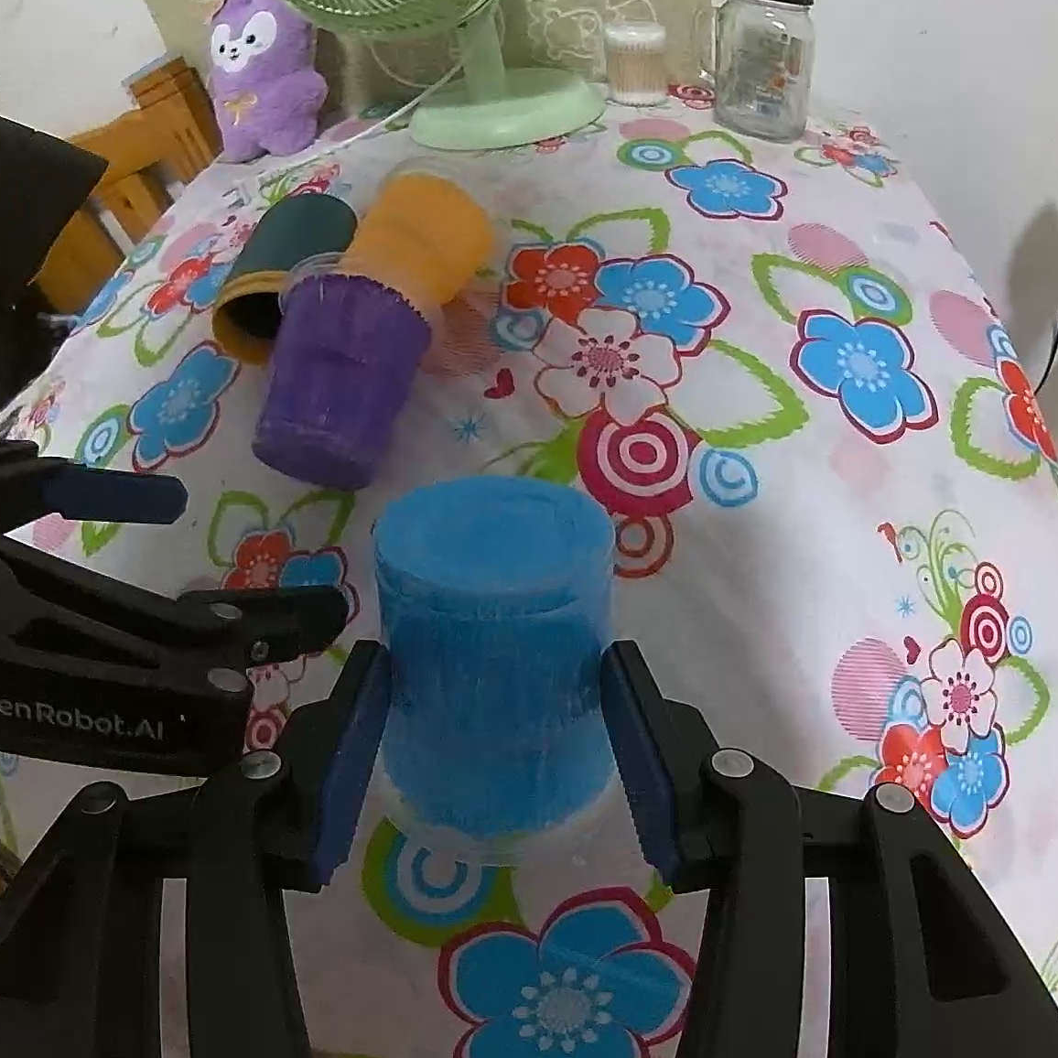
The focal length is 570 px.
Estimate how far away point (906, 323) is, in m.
0.235
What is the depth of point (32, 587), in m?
0.089
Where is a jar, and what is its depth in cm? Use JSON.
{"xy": [761, 70], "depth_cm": 29.3}
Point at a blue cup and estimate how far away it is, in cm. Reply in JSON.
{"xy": [491, 571], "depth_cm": 10.1}
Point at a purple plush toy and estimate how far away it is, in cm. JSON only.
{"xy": [267, 91], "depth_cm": 40.1}
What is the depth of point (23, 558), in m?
0.089
